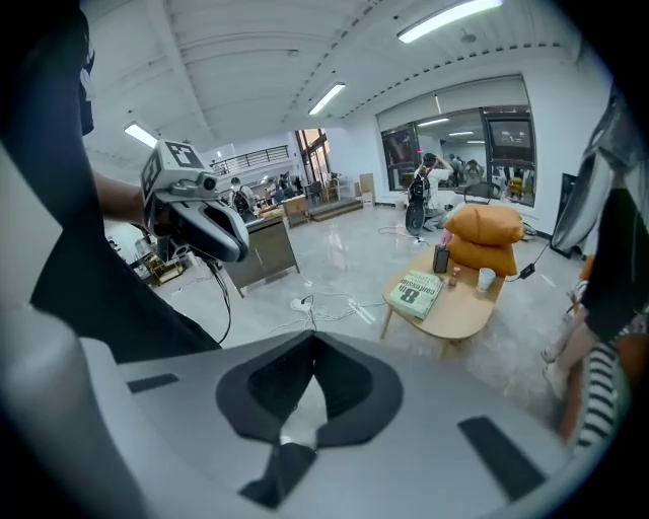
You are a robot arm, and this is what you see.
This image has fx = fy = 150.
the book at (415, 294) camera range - 0.57 m
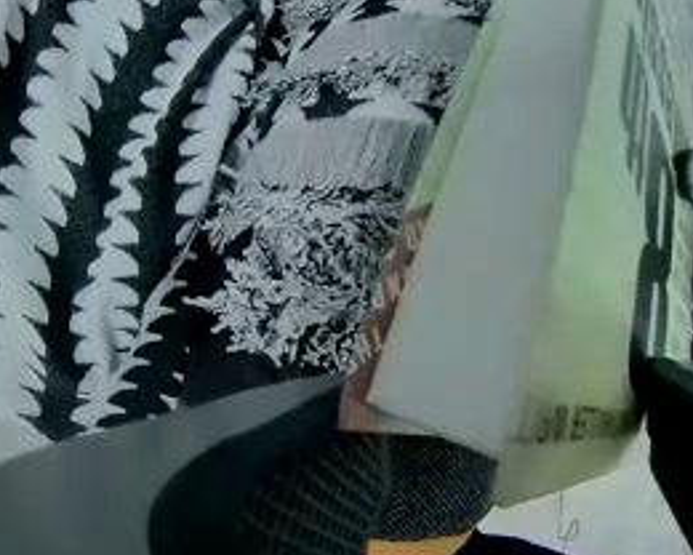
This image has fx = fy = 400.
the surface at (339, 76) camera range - 0.17 m
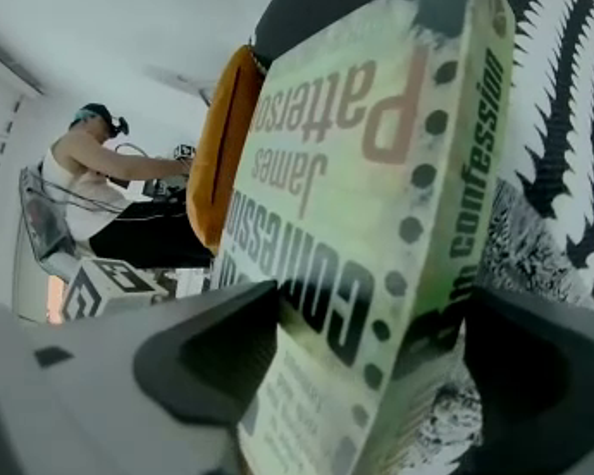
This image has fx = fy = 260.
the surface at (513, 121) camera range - 0.10 m
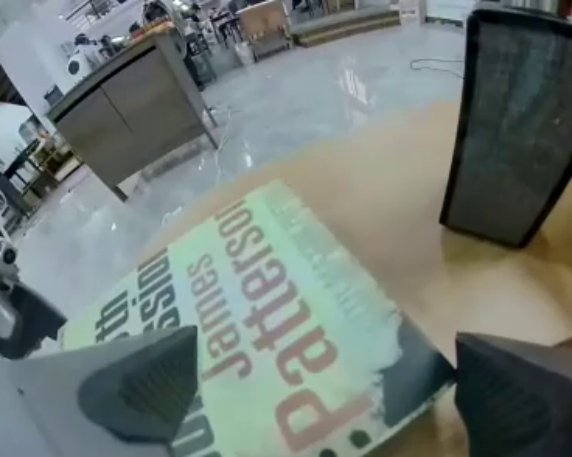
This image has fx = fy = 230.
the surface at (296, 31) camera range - 2.56 m
